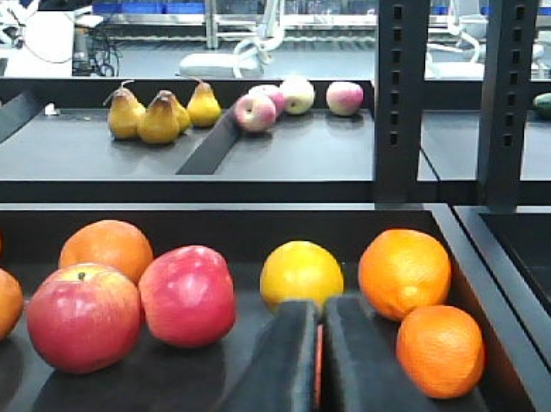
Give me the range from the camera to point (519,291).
24.5 inches, roughly.

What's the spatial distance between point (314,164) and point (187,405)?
roughly 26.5 inches

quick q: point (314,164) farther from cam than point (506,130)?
yes

